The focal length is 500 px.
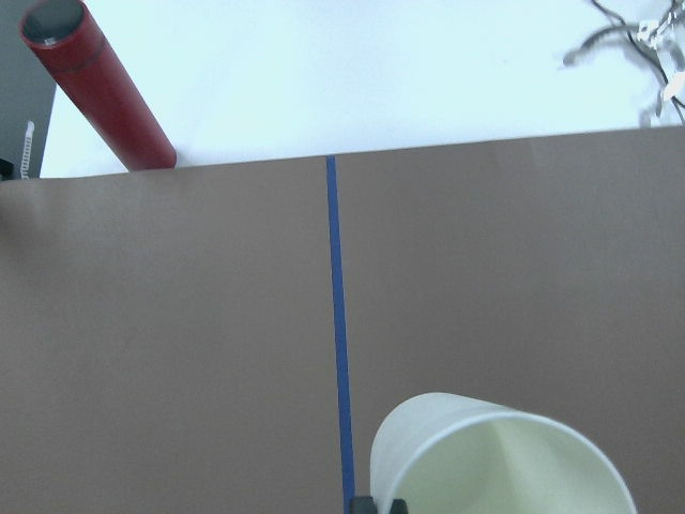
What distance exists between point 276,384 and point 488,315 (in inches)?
8.48

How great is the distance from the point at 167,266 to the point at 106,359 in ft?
0.352

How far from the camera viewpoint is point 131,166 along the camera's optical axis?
0.567m

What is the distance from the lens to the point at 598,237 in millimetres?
522

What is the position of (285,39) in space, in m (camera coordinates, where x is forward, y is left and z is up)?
(0.793, 0.092, 0.352)

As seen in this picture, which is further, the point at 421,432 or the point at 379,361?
the point at 379,361

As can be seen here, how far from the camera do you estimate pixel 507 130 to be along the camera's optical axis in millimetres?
707

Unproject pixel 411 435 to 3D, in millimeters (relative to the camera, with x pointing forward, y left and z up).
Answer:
(201, -28, -71)

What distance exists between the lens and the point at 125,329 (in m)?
0.490

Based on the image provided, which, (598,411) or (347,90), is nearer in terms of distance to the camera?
(598,411)

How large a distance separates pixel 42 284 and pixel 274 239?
0.795ft

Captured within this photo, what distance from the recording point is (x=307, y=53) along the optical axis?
2.558 feet

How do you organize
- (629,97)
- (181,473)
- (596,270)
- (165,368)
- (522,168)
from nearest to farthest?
1. (181,473)
2. (165,368)
3. (596,270)
4. (522,168)
5. (629,97)

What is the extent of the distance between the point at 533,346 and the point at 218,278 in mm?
318

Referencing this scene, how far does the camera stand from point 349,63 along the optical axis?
30.26 inches

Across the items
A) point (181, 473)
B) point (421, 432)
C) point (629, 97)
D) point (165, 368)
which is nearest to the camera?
point (421, 432)

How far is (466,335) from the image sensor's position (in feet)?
1.578

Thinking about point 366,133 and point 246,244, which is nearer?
point 246,244

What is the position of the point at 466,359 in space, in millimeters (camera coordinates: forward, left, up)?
(472, -117, -94)

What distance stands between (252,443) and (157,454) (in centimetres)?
8.3

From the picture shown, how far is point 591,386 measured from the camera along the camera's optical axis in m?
0.458

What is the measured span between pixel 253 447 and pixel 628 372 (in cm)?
35.2

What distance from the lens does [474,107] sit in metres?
0.726
